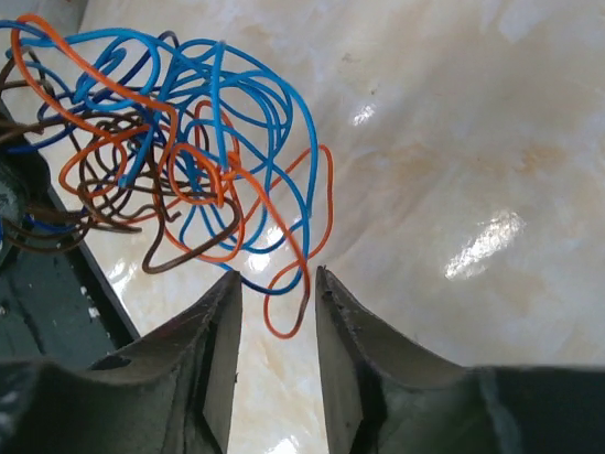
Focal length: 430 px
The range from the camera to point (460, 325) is 17.0 cm.
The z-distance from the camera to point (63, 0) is 29.9 cm.
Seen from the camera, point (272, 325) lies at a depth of 21.2 cm.
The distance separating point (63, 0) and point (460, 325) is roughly 33.3 cm.
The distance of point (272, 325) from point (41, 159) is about 12.8 cm.
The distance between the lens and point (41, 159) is 12.5 cm.
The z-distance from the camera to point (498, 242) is 16.5 cm.
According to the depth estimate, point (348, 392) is 7.1 cm from the camera.
